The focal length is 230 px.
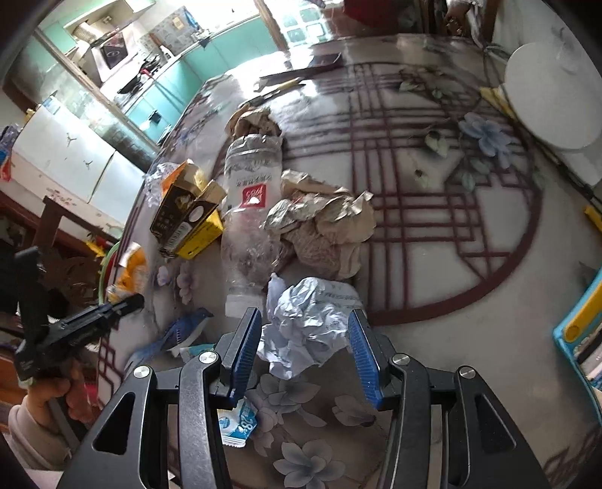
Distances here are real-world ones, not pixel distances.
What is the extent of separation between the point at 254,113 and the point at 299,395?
0.281 meters

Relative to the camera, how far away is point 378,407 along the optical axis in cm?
6.4

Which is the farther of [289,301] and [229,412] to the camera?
[229,412]

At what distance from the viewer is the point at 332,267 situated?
0.559 ft

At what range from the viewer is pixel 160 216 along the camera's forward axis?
0.659 ft

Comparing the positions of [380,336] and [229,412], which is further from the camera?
[229,412]

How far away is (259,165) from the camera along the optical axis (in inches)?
7.68

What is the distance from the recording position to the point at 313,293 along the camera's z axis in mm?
140

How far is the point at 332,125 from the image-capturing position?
0.861 ft

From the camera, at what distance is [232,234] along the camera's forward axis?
0.617 feet

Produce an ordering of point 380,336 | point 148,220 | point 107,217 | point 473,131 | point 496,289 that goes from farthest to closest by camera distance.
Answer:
1. point 107,217
2. point 148,220
3. point 473,131
4. point 496,289
5. point 380,336

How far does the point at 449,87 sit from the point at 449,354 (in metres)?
0.359

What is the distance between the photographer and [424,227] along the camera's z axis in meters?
0.181

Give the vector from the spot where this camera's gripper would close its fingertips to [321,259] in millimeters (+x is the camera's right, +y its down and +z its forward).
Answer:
(13, -33, 38)

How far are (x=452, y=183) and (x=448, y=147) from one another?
53 mm

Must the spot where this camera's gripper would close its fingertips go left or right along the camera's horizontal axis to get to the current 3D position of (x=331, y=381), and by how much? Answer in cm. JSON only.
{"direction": "right", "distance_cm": 2.2}

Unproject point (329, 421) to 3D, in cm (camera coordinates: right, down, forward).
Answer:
(2.2, 13.4, 14.9)

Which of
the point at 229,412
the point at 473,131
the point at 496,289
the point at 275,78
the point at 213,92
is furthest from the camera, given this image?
the point at 213,92

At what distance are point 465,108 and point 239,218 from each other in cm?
31.9

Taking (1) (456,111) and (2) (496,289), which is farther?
(1) (456,111)

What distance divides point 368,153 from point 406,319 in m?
0.173

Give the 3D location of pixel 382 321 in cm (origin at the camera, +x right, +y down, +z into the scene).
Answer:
(6.3, 5.2, 16.6)

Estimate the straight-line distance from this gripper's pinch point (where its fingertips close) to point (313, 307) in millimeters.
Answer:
11

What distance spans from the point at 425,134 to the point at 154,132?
89.45 inches

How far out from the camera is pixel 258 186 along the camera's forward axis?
0.625ft

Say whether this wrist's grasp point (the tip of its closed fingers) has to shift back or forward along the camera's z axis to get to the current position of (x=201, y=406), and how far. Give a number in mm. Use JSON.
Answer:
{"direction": "back", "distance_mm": 77}

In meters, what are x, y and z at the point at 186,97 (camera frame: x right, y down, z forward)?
(-1.272, -1.734, 1.899)
